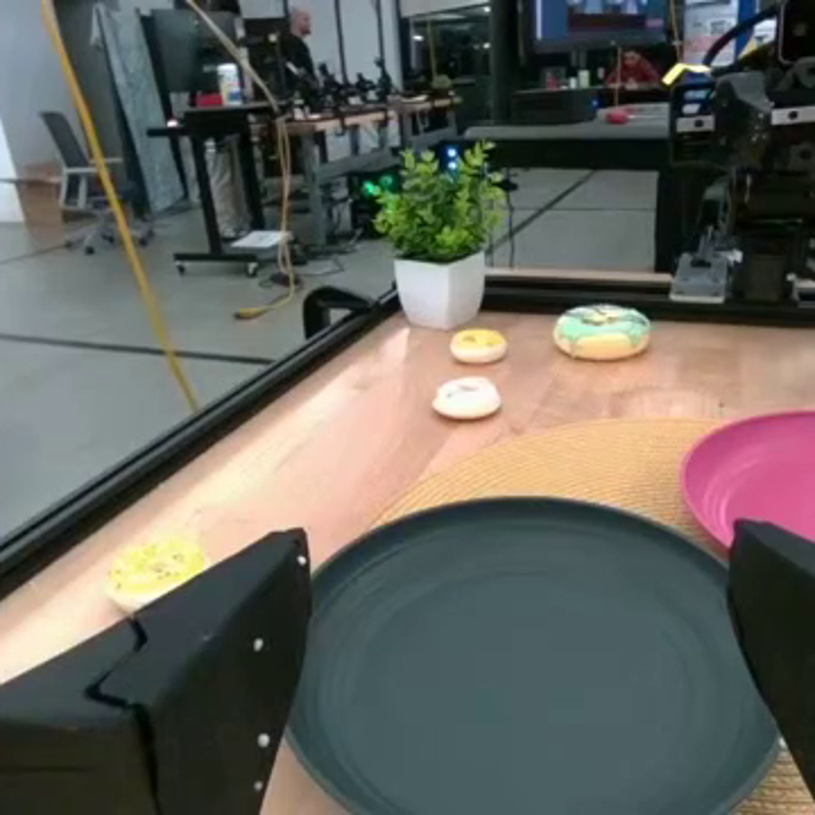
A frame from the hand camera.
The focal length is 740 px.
For the fingertips to be even with the white donut @ <467, 399>, the arm must advance forty-one centimetres.
From the hand's current position, the round black plate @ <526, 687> is to the right.
Measured along the approach axis, the fingertips are short of the round black plate by fourteen centimetres.
